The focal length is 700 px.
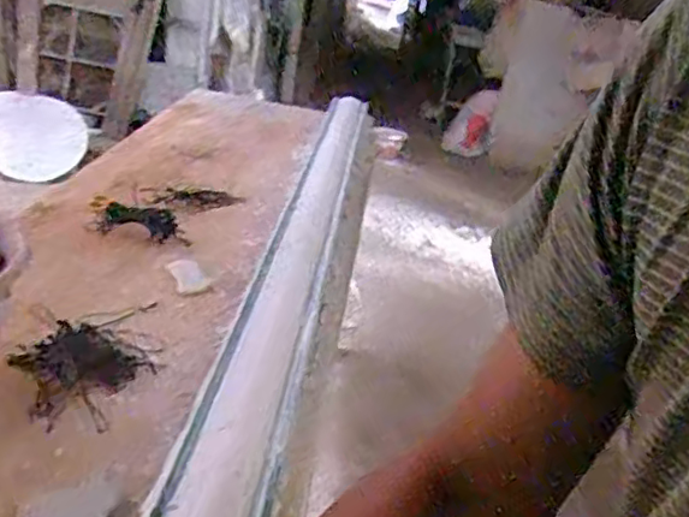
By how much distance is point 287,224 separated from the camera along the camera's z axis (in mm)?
1305

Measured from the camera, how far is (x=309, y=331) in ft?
3.271

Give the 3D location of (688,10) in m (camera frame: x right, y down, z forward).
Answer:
(0.134, -0.097, 0.270)

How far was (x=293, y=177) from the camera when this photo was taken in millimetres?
1716

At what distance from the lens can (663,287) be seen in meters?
0.261

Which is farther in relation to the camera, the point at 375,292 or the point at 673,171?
the point at 375,292

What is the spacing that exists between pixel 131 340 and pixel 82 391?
13.4 centimetres

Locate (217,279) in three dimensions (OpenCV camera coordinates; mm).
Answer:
(-216, 36, 1185)

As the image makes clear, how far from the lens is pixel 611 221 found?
292 mm

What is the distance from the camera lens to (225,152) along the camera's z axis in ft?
6.077

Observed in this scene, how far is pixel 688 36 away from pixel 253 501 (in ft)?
1.821

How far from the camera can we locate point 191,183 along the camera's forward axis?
159.5 centimetres

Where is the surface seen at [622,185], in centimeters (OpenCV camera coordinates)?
(11.4, -3.0, 28.4)

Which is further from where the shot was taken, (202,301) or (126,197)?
(126,197)

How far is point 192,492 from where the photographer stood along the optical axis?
664mm

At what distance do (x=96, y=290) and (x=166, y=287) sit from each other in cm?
10.7

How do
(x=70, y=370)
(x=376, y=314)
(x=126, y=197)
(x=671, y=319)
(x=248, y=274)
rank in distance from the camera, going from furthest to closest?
1. (x=376, y=314)
2. (x=126, y=197)
3. (x=248, y=274)
4. (x=70, y=370)
5. (x=671, y=319)

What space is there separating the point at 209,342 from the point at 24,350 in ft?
0.796

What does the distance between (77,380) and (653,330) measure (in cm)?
76.8

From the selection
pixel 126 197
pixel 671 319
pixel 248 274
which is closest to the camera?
pixel 671 319

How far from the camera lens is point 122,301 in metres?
1.065

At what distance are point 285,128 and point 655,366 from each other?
1953 millimetres

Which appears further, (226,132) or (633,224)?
(226,132)
